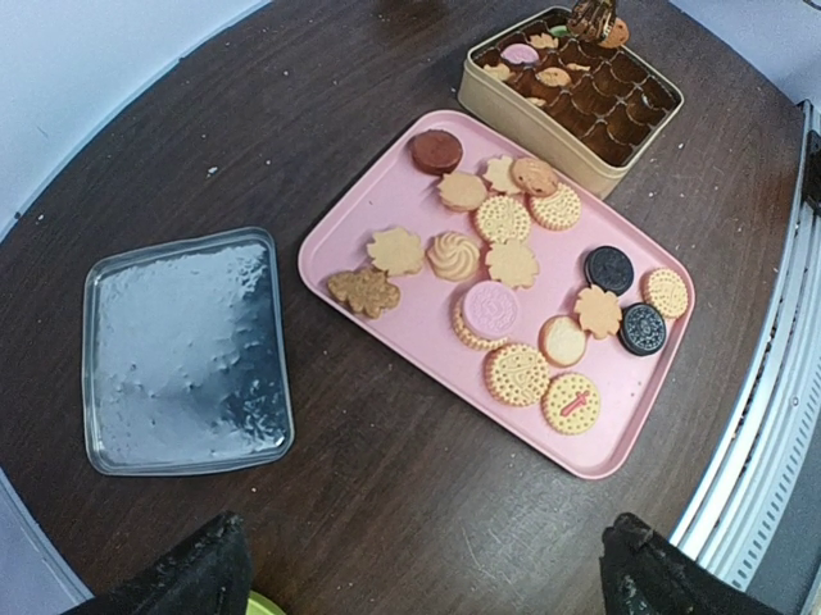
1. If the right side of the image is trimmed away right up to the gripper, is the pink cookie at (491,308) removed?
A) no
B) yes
B) yes
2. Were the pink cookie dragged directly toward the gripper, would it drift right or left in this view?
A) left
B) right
A) left
